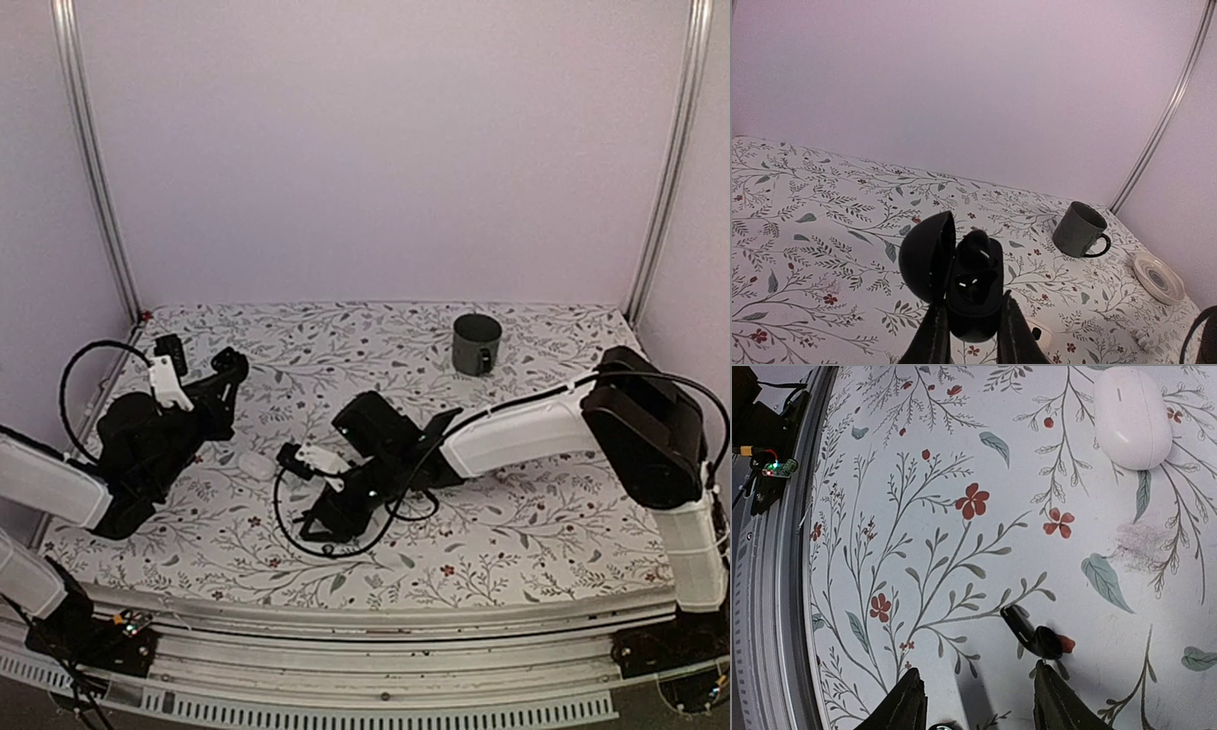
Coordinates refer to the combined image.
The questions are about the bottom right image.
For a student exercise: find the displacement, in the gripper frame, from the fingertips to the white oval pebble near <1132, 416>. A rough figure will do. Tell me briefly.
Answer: That's 7 cm to the right, 10 cm up and 5 cm forward.
